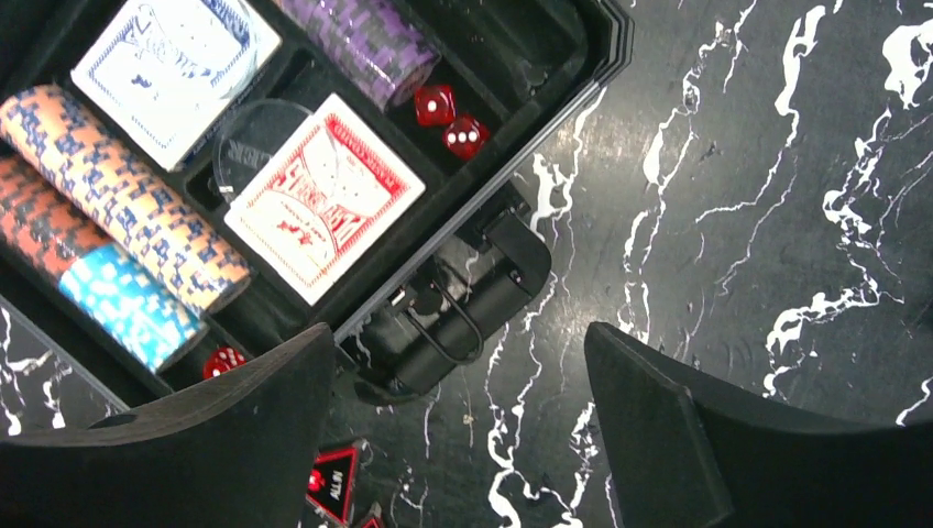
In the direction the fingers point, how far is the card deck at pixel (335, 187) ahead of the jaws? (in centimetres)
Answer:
Approx. 11cm
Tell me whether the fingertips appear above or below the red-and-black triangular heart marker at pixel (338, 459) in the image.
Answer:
Above
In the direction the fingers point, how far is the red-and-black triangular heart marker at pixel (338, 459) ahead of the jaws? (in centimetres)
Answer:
Approx. 2cm
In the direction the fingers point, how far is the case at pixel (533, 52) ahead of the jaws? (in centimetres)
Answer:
Approx. 16cm
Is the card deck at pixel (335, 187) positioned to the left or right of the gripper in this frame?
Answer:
Left
